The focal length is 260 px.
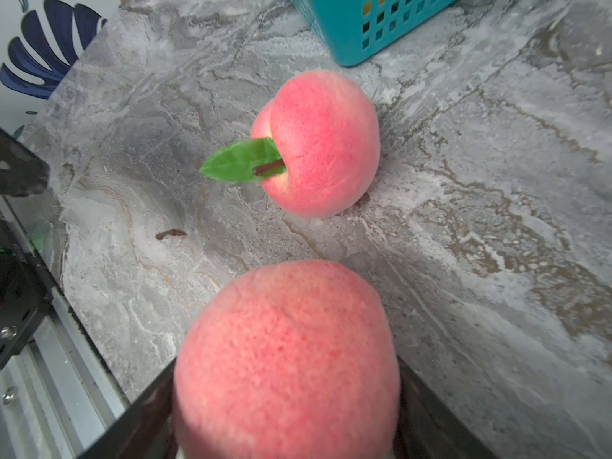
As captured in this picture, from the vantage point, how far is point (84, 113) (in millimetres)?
345

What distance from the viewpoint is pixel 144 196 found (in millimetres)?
245

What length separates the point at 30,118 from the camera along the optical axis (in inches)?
17.21

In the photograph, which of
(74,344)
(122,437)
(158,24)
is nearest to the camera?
(122,437)

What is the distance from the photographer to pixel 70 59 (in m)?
0.452

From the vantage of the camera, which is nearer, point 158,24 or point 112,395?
point 112,395

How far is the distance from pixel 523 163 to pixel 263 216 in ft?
0.533

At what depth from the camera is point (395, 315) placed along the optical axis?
5.79 inches

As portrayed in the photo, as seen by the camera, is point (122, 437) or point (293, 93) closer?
point (122, 437)

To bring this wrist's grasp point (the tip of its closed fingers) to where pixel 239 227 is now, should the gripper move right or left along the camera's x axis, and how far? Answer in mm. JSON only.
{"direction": "left", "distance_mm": 47}

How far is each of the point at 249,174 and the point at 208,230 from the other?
9.8 centimetres

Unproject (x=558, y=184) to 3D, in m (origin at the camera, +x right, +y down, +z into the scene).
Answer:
(0.132, -0.022, 0.145)

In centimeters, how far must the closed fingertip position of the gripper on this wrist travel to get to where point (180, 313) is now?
13.0

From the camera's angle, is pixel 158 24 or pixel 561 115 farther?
pixel 158 24

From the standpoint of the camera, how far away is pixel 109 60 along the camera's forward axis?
0.376 m

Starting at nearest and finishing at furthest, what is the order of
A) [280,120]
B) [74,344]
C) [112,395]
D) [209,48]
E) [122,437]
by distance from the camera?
[122,437]
[280,120]
[112,395]
[74,344]
[209,48]

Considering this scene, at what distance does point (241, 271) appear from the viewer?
0.185m

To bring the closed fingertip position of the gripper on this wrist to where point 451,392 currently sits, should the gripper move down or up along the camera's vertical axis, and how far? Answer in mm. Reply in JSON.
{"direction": "down", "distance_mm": 24}

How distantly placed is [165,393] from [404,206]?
5.86 inches

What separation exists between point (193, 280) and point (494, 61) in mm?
256

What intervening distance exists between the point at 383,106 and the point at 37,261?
0.381 m

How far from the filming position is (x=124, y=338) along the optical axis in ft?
0.648

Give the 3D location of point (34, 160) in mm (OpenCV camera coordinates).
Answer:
(-146, -34, 127)

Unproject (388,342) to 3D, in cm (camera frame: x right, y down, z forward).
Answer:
(2.7, 3.6, 9.0)

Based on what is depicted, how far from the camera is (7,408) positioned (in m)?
0.204

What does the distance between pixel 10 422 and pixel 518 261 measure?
0.384m

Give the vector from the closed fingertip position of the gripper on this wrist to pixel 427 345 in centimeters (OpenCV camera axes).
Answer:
(6.8, 0.7, 4.2)
